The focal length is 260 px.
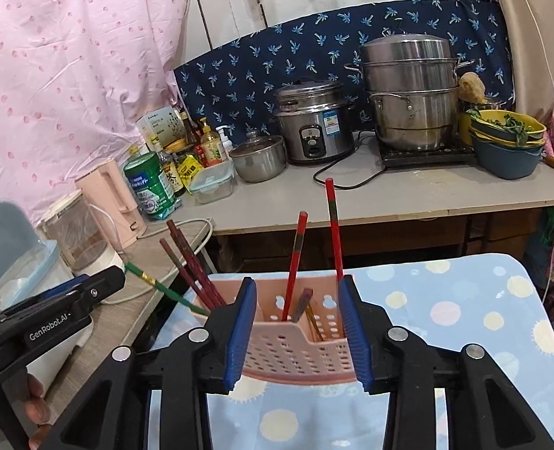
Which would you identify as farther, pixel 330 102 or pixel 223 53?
pixel 223 53

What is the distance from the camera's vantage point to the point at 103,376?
56 mm

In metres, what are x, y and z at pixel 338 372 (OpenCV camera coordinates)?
(0.072, 0.182, 0.285)

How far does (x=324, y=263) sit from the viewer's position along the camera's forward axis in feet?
2.632

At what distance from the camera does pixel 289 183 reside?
0.781m

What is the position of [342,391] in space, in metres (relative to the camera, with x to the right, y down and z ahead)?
(0.079, 0.213, 0.283)

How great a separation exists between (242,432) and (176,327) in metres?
0.254

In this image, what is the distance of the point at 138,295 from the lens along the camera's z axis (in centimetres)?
46.6

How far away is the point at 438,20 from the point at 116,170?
1173 mm

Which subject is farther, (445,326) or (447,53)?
(447,53)

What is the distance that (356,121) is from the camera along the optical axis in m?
0.983

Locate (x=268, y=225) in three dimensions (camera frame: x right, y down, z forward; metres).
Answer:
(-0.020, 0.001, 0.613)

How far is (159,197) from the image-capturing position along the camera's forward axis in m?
0.793

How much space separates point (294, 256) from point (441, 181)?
51.6cm

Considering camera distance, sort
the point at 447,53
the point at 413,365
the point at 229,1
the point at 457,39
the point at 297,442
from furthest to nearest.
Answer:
the point at 229,1, the point at 457,39, the point at 447,53, the point at 297,442, the point at 413,365

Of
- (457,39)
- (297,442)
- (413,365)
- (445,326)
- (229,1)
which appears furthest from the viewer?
(229,1)

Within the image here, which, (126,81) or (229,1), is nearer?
(126,81)

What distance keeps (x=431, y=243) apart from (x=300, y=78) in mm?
763

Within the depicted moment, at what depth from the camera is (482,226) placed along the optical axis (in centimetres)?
59.0

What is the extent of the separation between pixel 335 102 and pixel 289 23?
413mm

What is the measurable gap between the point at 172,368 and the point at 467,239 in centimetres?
80.9

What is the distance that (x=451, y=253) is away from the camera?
27.69 inches

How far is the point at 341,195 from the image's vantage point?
0.639 metres
